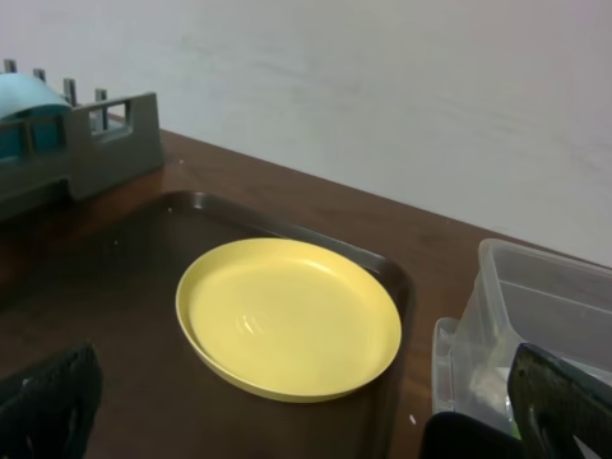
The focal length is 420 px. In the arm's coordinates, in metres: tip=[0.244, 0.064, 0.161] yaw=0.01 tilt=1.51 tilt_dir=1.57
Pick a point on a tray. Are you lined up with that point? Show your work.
Tray: at (94, 295)
Where the gripper would land if lowered vertically: below the image
Error right in the image ≈ -0.147 m
Error up in the image ≈ 0.203 m
Image right, in the arm's axes = (cos(yaw), sin(yaw)) = (cos(0.01), sin(0.01)) = (1.000, 0.010)
Image up, in the arm's axes = (-sin(yaw), cos(yaw)) = (-0.010, 1.000)
Move = error right × image right + error up × image up = -0.147 × (1.000, 0.010) + 0.203 × (-0.010, 1.000) = (-0.149, 0.202) m
New position = tip + move = (0.244, 0.064) + (-0.149, 0.202) = (0.095, 0.266) m
Distance to move = √((-0.149)² + 0.202²) = 0.251 m
Lined up (within 0.02 m)? 0.251 ≥ 0.02, so no
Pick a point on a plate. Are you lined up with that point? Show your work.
Plate: at (287, 313)
Where the gripper would land if lowered vertically: below the image
Error right in the image ≈ 0.011 m
Error up in the image ≈ 0.213 m
Image right, in the arm's axes = (cos(yaw), sin(yaw)) = (cos(0.01), sin(0.01)) = (1.000, 0.010)
Image up, in the arm's axes = (-sin(yaw), cos(yaw)) = (-0.010, 1.000)
Move = error right × image right + error up × image up = 0.011 × (1.000, 0.010) + 0.213 × (-0.010, 1.000) = (0.009, 0.213) m
New position = tip + move = (0.244, 0.064) + (0.009, 0.213) = (0.253, 0.277) m
Distance to move = √(0.009² + 0.213²) = 0.213 m
Lined up (within 0.02 m)? 0.213 ≥ 0.02, so no
